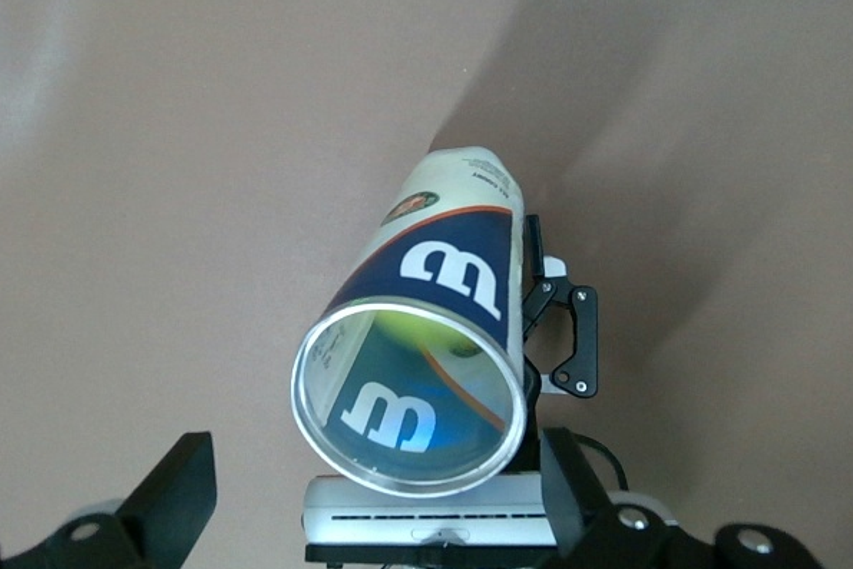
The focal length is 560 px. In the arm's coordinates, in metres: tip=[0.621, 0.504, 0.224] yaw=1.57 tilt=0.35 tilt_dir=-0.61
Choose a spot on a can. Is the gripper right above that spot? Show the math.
Can: pixel (373, 374)
Spot straight below the gripper: (462, 203)
Gap right in the picture ≈ -0.011 m
Gap up in the picture ≈ -0.003 m
Picture right, in the arm's axes = (cos(yaw), sin(yaw)) = (cos(1.57), sin(1.57)) = (0.001, 1.000)
Picture up, in the arm's axes = (-sin(yaw), cos(yaw)) = (-1.000, 0.001)
Move = gap right · picture right + gap up · picture up = -0.011 · (0.001, 1.000) + (-0.003) · (-1.000, 0.001) = (0.003, -0.011) m
Goal = tip + move = (0.621, 0.504) + (0.003, -0.011) = (0.624, 0.493) m
Length of the move = √(0.003² + (-0.011)²) = 0.011 m
Lined up (within 0.02 m)? 0.011 < 0.02, so yes
